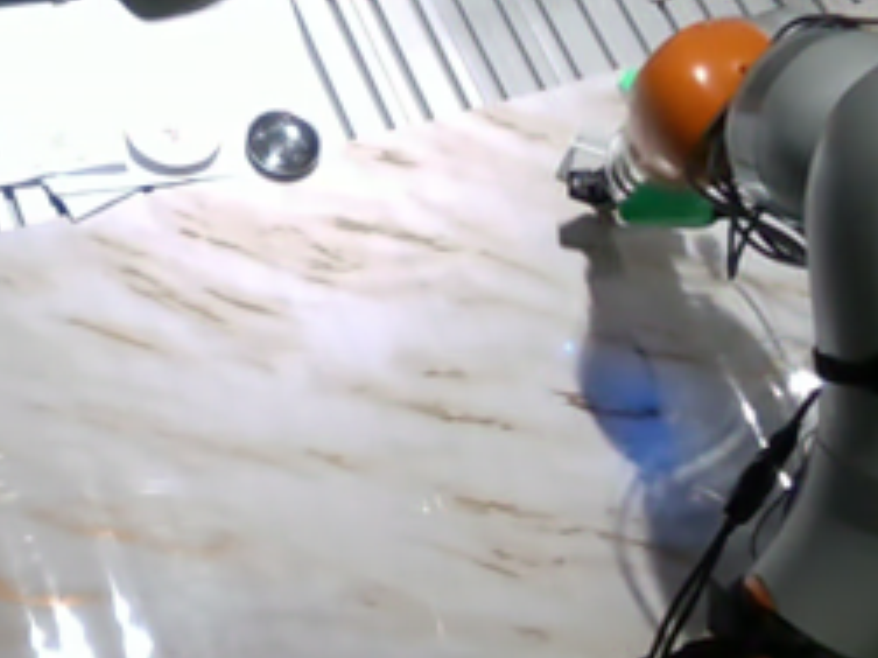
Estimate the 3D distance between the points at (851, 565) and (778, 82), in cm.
33.3
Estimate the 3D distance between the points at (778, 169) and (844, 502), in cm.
24.2
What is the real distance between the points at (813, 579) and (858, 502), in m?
0.055
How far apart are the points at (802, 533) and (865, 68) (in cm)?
30.3
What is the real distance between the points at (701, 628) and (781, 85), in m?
0.361
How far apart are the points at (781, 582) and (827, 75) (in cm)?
33.1
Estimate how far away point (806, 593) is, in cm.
95.2
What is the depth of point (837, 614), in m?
0.940
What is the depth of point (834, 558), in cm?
94.3
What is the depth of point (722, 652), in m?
0.986
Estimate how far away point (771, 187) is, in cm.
107.2
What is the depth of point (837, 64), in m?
1.028
